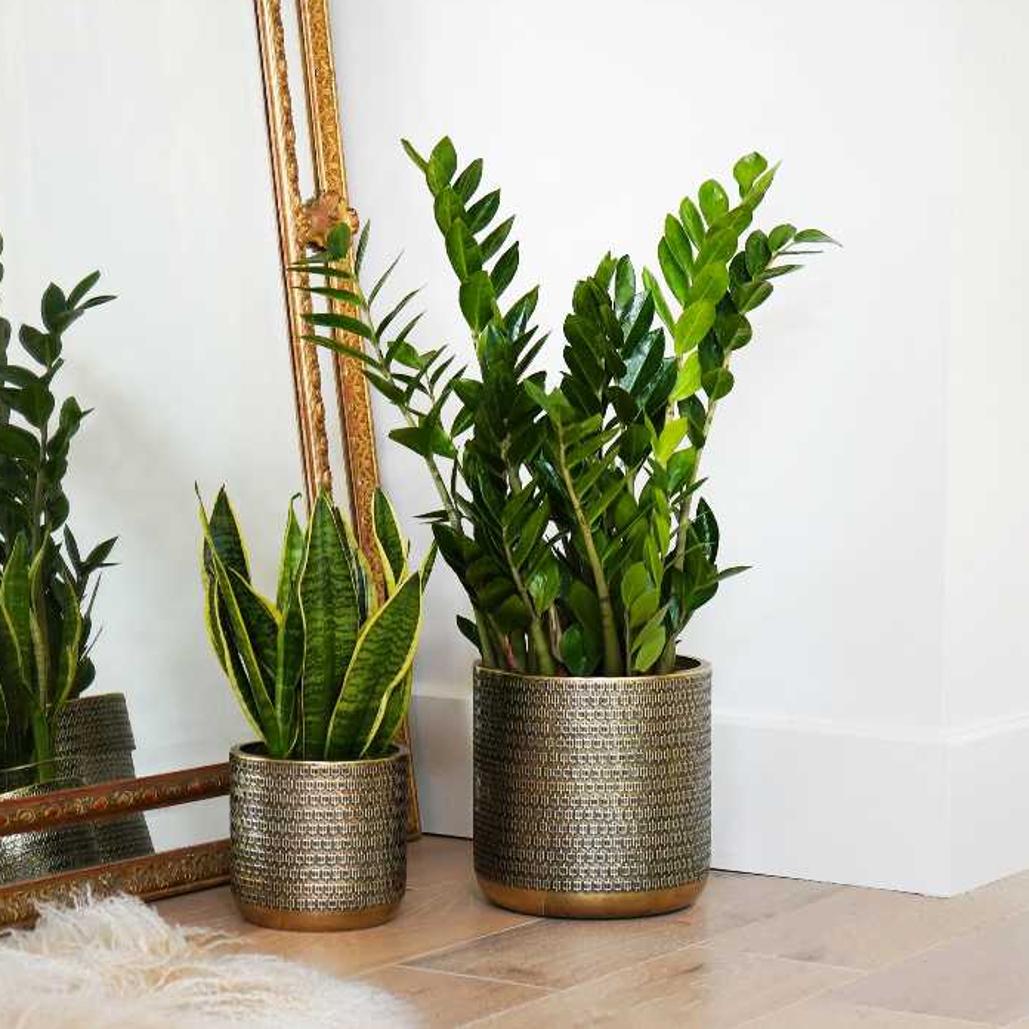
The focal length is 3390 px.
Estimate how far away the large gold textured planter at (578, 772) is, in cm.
329.5
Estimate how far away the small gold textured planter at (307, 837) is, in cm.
328.5
